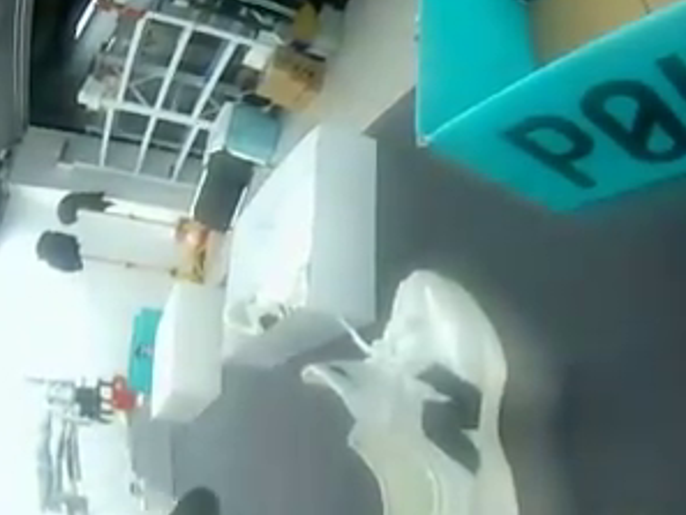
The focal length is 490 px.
**Question:** What's the camera depth reading for point <368, 81> in meters? No need to be exact.
**Answer:** 2.7 meters

**Question:** If I'm looking through this camera, how far away is point <125, 396> in meters? No need to be exact.
**Answer:** 3.7 meters

**Question:** Report the depth value at point <12, 301>. Give it in meters. No need to be exact.
**Answer:** 3.8 meters

**Question:** Is point <560, 273> at a shallower depth than point <629, 174>? Write 1 for yes and 0 for no.
**Answer:** 0

**Question:** Need to know how much deeper point <26, 303> is than point <622, 102>. Give it in meters. No need to be exact.
**Answer:** 3.7 meters

